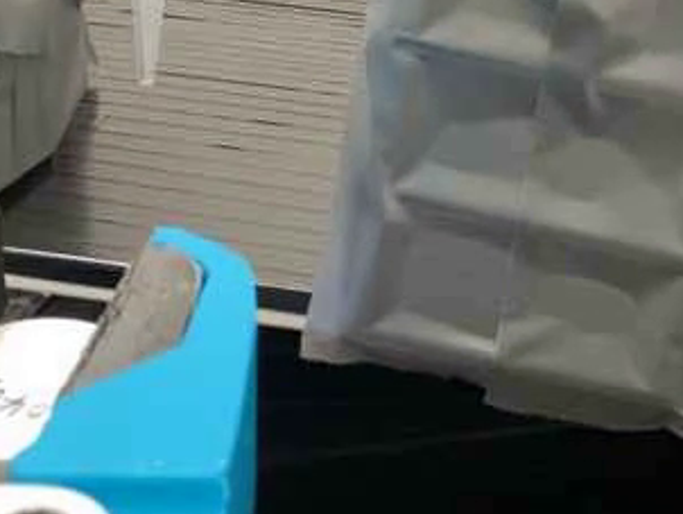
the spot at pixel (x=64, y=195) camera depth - 31.9 cm
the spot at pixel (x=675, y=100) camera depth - 20.2 cm
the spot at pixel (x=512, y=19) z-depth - 20.0 cm
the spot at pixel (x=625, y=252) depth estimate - 21.9 cm
